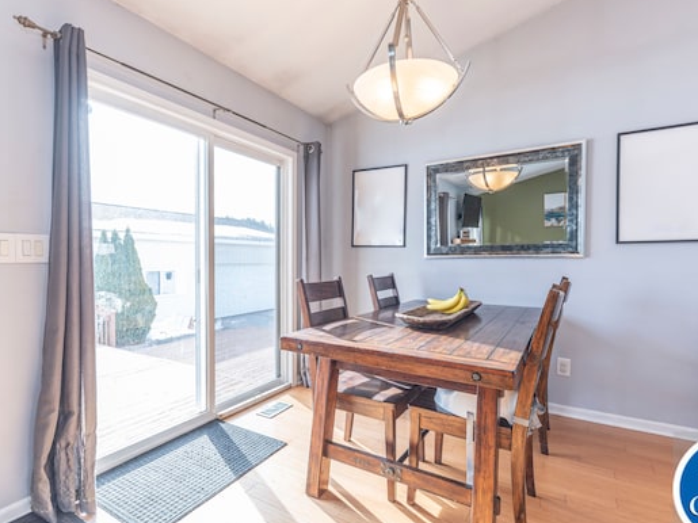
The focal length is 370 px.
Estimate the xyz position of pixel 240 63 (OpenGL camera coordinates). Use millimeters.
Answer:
(-724, 1332, -2497)

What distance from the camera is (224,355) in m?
2.71

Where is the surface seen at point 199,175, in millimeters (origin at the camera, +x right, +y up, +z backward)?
(-975, 566, -2456)

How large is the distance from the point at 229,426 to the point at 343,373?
3.12 feet

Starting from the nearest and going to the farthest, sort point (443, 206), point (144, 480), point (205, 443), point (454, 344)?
point (454, 344) → point (144, 480) → point (205, 443) → point (443, 206)

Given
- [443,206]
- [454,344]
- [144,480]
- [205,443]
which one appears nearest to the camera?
[454,344]

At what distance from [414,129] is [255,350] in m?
2.26

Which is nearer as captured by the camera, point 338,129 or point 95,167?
point 95,167

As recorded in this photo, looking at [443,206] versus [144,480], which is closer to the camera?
[144,480]

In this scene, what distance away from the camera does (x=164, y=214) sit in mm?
2289

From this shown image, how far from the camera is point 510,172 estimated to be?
9.00ft

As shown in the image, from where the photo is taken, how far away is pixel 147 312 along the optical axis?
87.2 inches

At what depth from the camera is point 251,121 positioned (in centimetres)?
270

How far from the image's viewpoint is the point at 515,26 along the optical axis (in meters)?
2.75

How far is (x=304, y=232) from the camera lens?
319 cm

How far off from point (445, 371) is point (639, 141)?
2.18 metres

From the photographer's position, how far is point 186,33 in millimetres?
2157

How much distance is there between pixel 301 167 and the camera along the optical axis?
3223mm

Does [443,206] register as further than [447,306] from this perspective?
Yes

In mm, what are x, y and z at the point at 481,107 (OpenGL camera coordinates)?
(1036, 1197, -2866)

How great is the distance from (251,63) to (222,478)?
8.23 ft

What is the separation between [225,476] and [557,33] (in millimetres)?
3504

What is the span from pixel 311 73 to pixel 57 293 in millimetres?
2162
